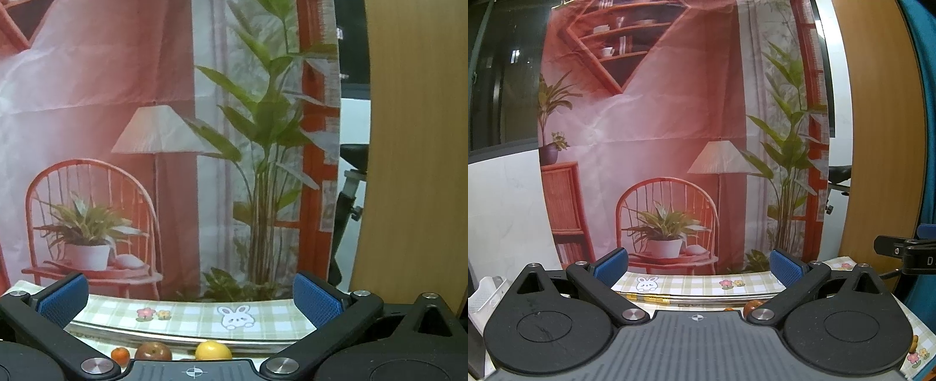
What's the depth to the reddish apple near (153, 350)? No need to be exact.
46 cm

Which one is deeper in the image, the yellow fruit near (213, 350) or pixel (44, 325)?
the yellow fruit near (213, 350)

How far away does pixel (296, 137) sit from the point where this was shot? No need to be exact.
81 cm

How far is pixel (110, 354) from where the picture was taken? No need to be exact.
51 cm

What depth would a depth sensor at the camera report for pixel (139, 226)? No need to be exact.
84 cm

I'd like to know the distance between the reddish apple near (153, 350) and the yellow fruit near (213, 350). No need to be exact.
10 cm

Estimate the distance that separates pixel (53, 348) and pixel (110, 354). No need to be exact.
56 cm

